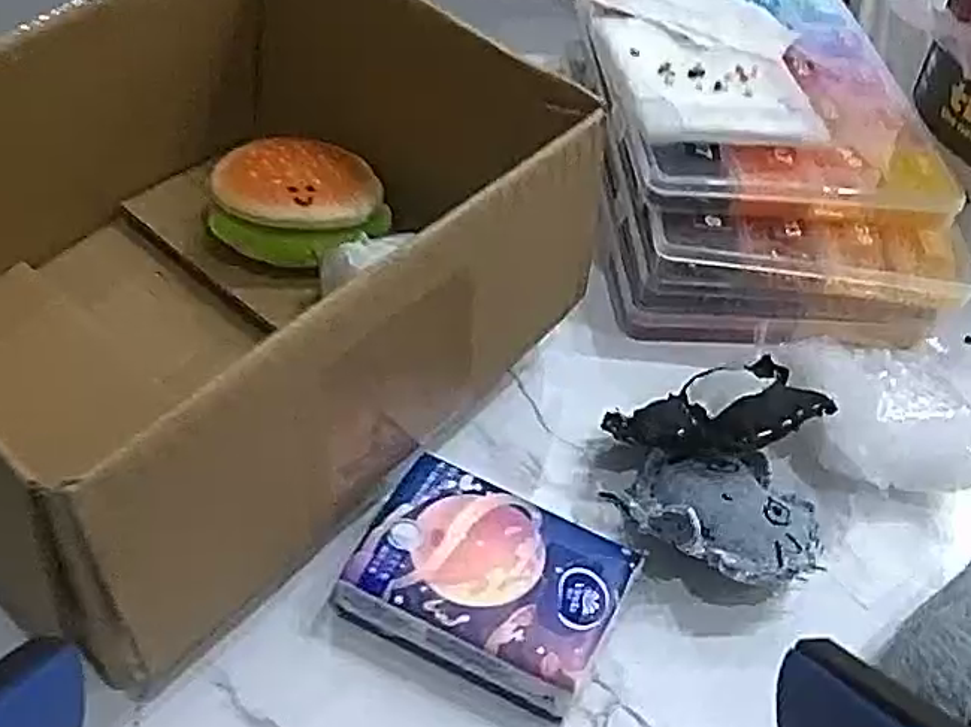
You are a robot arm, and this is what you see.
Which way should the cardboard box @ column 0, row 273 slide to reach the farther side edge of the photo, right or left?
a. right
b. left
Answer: a. right
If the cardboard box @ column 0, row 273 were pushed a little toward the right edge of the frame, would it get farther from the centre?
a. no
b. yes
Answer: a. no
